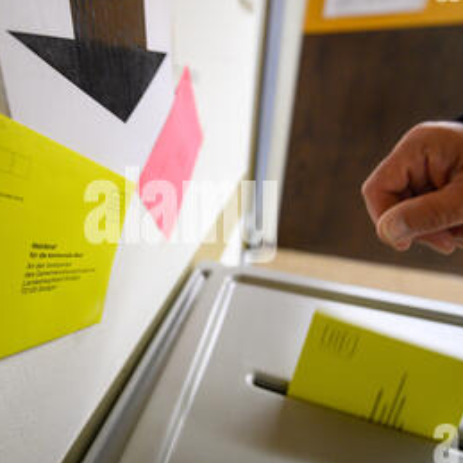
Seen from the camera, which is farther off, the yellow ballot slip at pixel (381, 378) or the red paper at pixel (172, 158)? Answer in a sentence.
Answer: In terms of distance to the camera, between the yellow ballot slip at pixel (381, 378) and the red paper at pixel (172, 158) the larger belongs to the red paper.
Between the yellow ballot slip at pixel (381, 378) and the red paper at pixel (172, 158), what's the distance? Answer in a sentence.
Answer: The Euclidean distance from the yellow ballot slip at pixel (381, 378) to the red paper at pixel (172, 158) measures 0.284 m.
